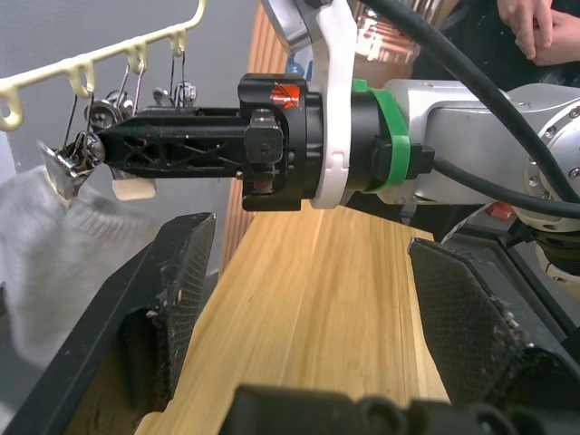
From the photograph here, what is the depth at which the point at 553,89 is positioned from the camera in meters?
0.159

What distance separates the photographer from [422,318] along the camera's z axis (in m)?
0.098

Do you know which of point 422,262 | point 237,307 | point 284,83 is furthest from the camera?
point 237,307

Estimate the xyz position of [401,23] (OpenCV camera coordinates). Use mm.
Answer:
(31, -54, 99)

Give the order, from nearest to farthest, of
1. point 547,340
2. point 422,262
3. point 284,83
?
point 547,340, point 422,262, point 284,83

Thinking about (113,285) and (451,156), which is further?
(451,156)

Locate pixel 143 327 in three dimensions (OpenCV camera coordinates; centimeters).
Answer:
(-2.6, 2.0, 6.1)

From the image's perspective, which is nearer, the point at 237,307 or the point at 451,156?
the point at 451,156

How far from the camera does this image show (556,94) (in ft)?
0.499

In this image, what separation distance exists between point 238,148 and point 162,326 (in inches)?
3.19

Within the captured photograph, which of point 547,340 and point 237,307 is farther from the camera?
point 237,307

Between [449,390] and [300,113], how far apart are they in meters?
0.102

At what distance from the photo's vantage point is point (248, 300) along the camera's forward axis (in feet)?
1.096

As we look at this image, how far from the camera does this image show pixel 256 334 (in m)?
0.302

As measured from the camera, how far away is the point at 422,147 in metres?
0.145

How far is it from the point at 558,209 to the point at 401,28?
0.096 m

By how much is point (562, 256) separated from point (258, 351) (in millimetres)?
221

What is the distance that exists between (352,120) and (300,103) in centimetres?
2.2

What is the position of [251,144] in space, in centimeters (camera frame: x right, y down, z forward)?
(-1.4, -2.6, 12.8)

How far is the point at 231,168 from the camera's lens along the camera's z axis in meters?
0.135

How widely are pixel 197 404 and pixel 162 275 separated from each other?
8.53 inches

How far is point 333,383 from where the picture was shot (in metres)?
0.277

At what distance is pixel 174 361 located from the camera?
67mm
